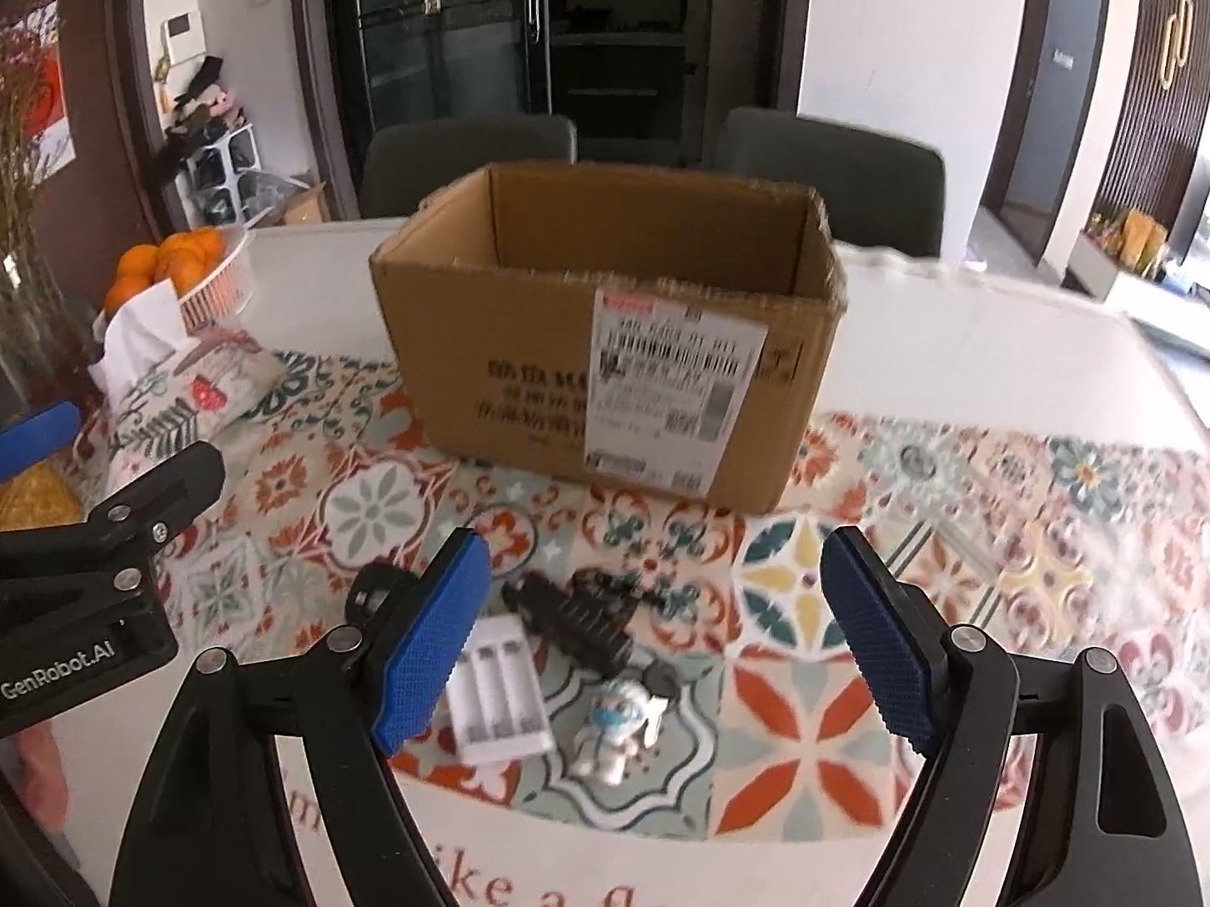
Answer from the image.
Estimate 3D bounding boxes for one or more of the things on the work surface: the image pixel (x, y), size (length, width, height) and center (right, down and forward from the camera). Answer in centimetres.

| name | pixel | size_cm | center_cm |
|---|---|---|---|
| white toy figurine | [623, 707] | [5.2, 3.2, 2.7] | [0.3, 13.3, 21.7] |
| black plastic toy | [578, 623] | [6.9, 2.9, 2.9] | [-1.7, 8.8, 25.5] |

